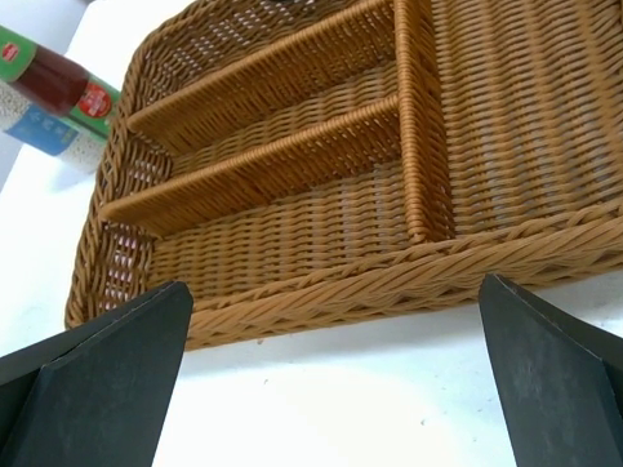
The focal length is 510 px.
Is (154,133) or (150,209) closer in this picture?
(150,209)

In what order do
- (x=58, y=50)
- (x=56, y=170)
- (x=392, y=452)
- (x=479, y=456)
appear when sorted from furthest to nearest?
(x=58, y=50) → (x=56, y=170) → (x=392, y=452) → (x=479, y=456)

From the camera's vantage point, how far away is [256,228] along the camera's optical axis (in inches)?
14.40

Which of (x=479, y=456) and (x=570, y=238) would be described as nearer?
(x=570, y=238)

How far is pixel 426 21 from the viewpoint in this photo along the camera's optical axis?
1.028 feet

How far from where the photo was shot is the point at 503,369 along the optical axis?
123 mm

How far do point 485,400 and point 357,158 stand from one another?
0.157m

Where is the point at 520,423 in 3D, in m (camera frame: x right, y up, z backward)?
(0.047, -0.043, -0.111)

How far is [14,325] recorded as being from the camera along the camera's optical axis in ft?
1.770

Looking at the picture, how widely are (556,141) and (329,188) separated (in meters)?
0.144

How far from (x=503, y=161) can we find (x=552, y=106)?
0.130 feet

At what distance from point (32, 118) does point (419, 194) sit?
42.9 centimetres

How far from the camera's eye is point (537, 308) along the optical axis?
10.7cm

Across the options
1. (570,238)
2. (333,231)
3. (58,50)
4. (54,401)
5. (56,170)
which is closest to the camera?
(54,401)

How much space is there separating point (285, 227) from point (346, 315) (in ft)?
0.297

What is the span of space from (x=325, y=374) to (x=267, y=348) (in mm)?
50

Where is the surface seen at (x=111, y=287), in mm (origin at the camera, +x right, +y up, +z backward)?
(-147, -39, -386)

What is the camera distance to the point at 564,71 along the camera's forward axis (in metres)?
0.265

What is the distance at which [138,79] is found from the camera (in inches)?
18.04

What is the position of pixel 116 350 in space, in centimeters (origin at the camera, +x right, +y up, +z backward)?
(-4.0, -2.4, -10.7)

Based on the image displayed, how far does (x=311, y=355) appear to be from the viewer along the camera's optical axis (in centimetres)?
30.7

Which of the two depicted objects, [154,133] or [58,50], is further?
[58,50]

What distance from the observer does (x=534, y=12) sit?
0.959 feet
